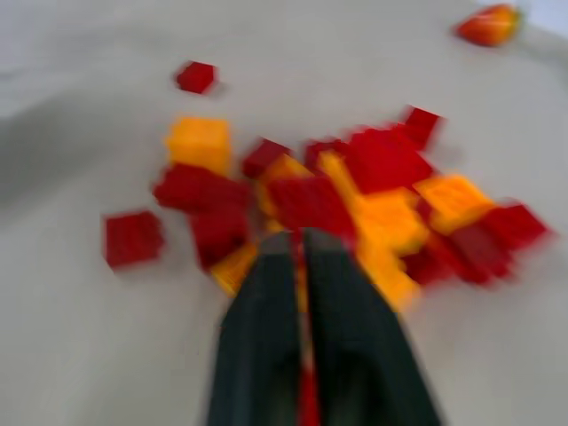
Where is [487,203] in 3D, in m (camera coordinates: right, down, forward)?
(0.123, -0.005, 0.203)

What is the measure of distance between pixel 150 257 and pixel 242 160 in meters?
0.086

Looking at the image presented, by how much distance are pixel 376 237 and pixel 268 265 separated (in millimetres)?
103

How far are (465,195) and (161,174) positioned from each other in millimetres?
192

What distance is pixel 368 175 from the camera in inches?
7.22

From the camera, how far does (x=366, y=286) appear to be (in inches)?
2.76

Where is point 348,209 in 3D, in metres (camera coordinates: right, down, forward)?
(0.035, -0.001, 0.177)

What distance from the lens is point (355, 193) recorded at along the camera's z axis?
180 mm

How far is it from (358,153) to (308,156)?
51mm

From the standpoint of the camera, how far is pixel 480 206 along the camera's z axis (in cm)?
20.1

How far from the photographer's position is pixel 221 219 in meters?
0.185

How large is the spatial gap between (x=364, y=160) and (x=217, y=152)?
0.090 meters

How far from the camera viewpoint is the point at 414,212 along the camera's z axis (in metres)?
0.180

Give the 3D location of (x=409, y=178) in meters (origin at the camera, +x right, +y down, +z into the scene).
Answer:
(0.074, -0.019, 0.196)

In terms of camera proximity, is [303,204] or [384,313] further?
[303,204]

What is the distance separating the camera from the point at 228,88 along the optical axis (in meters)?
0.306

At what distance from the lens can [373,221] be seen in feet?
0.556

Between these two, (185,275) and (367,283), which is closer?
(367,283)

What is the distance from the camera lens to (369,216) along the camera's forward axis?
171mm

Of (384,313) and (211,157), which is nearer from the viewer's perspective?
(384,313)

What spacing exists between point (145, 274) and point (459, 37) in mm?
452
